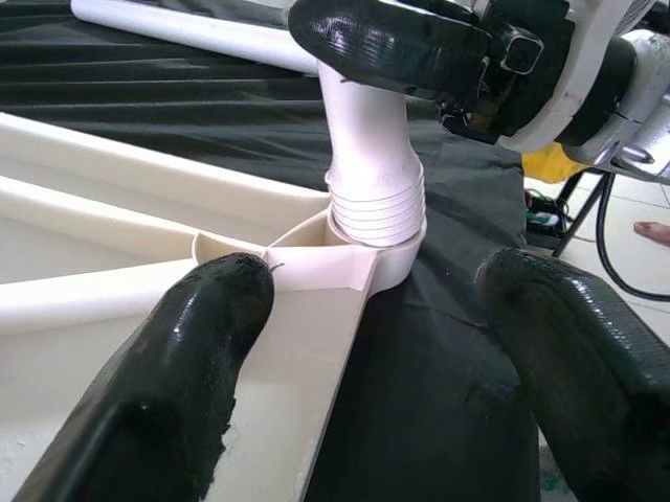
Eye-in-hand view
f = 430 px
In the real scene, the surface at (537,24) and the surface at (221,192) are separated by 21.0cm, point to point.
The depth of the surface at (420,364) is 24.6cm.
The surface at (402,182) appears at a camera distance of 23.8cm.
